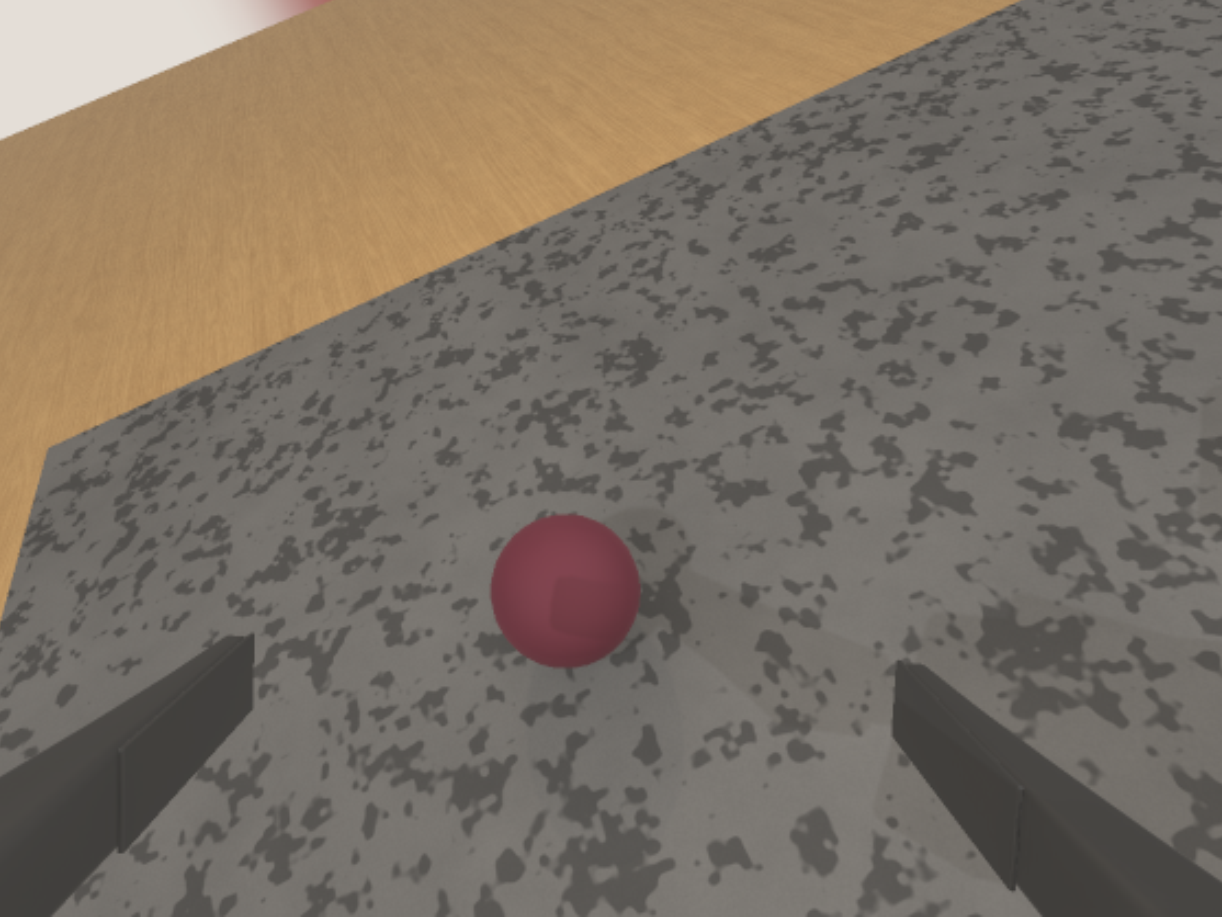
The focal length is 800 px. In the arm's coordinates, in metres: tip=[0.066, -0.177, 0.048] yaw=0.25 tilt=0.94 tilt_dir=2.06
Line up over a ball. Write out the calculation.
Ball: pixel (564, 591)
Going straight down, the gripper lands at: (680, 863)
Error right in the image ≈ -0.019 m
Error up in the image ≈ 0.053 m
Image right, in the arm's axes = (cos(yaw), sin(yaw)) = (cos(0.25), sin(0.25)) = (0.969, 0.247)
Image up, in the arm's axes = (-sin(yaw), cos(yaw)) = (-0.247, 0.969)
Move = error right × image right + error up × image up = -0.019 × (0.969, 0.247) + 0.053 × (-0.247, 0.969) = (-0.032, 0.047) m
New position = tip + move = (0.066, -0.177) + (-0.032, 0.047) = (0.034, -0.130) m
Distance to move = √((-0.032)² + 0.047²) = 0.057 m
Lined up to begin with (within 0.02 m)? 0.057 ≥ 0.02, so no
